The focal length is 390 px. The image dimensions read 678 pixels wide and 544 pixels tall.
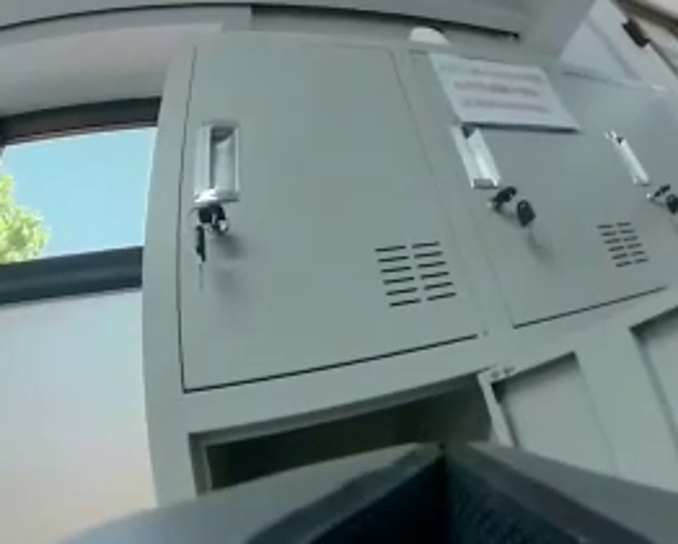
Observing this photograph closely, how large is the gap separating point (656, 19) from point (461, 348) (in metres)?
5.318

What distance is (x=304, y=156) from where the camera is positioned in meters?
0.404

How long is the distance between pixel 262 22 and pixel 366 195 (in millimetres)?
1177

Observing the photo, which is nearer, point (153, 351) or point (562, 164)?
point (153, 351)

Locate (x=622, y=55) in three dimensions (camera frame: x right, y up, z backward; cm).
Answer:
(147.9, 120.0, -157.3)

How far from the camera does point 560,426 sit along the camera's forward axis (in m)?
0.258

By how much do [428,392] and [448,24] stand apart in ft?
5.104

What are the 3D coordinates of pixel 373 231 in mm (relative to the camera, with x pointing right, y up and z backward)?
(33, 38, -373)

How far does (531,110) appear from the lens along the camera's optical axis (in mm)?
491

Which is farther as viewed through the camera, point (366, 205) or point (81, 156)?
point (81, 156)

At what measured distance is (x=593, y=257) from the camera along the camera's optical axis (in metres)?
0.390

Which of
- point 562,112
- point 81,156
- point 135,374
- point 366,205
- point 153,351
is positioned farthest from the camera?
point 81,156

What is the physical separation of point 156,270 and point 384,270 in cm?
19.9

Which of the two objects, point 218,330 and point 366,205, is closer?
point 218,330

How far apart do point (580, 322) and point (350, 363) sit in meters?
0.242

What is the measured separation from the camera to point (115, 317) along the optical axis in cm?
105.4

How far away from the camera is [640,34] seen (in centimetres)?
164.9

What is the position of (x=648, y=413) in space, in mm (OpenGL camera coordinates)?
(192, -95, -192)

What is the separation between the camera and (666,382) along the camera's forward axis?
190mm

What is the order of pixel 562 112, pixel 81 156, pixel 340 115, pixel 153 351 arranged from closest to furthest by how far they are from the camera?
pixel 153 351, pixel 340 115, pixel 562 112, pixel 81 156

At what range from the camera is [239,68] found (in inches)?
17.80

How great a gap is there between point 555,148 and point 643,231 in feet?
0.557

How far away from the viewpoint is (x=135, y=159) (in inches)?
51.01
